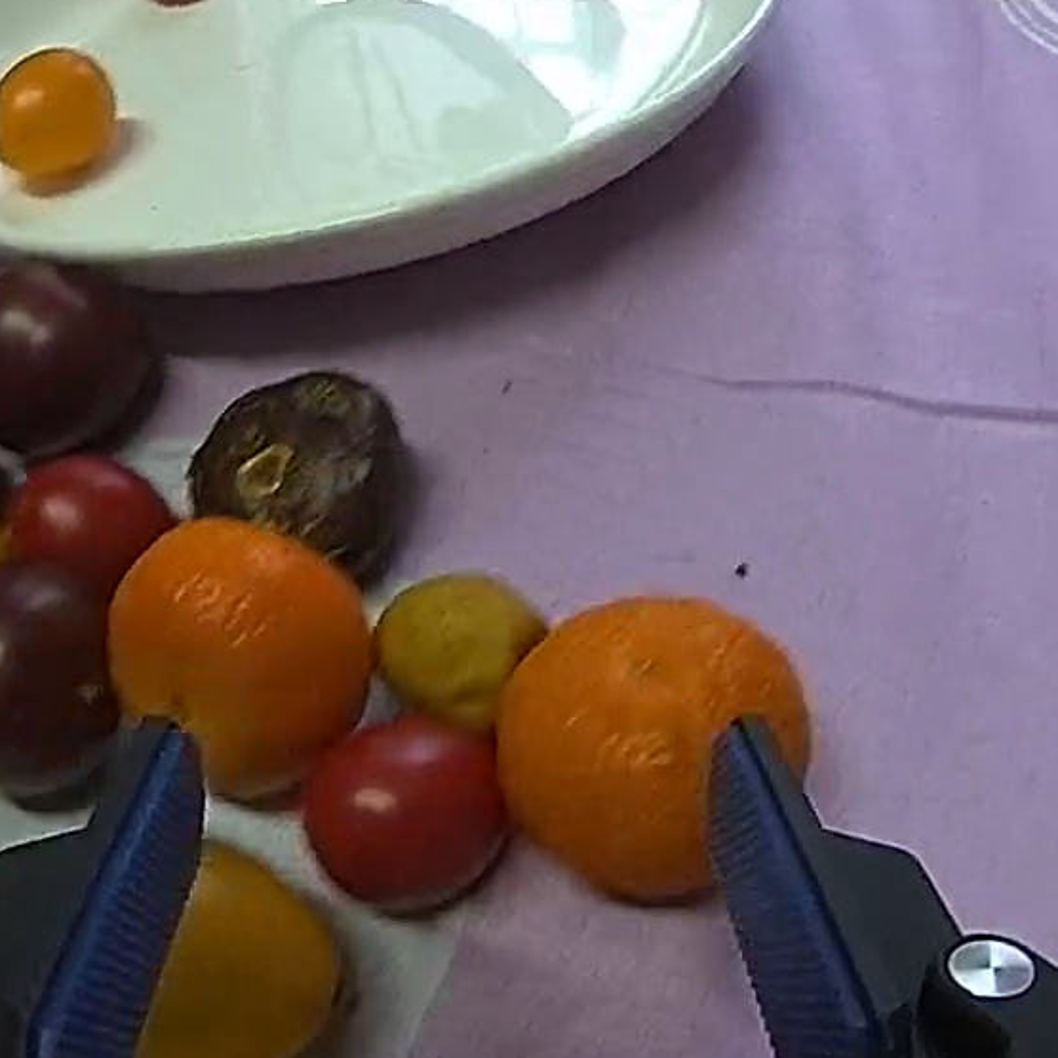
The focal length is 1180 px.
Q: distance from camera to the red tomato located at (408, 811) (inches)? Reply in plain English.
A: The red tomato located at (408, 811) is at a depth of 6.2 inches.
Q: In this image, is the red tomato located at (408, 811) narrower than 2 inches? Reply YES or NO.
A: YES
